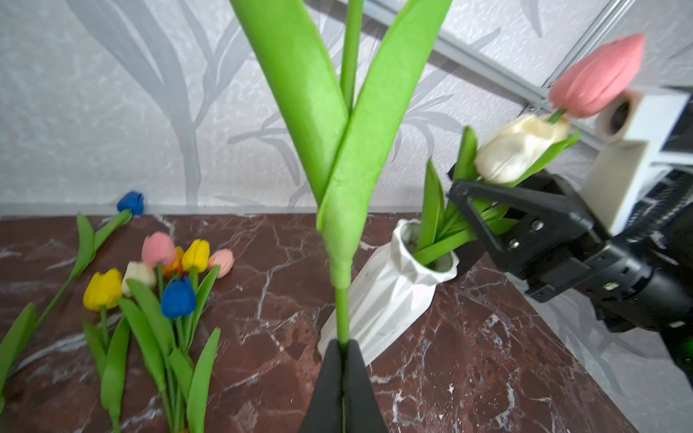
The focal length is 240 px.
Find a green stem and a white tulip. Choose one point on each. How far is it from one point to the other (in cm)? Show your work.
Green stem: at (354, 14), depth ≈ 6.4 cm
White tulip: at (523, 140), depth ≈ 15.2 cm
Offset in the image plane ≈ 10.9 cm
Depth offset = 15.2 - 6.4 = 8.8 cm
Distance = √(offset in the image plane² + depth offset²) = √(10.9² + 8.8²) = 14.0 cm
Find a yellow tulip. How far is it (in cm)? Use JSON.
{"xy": [104, 291], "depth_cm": 29.7}
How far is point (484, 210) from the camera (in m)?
0.213
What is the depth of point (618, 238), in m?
0.177
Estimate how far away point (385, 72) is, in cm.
6.8
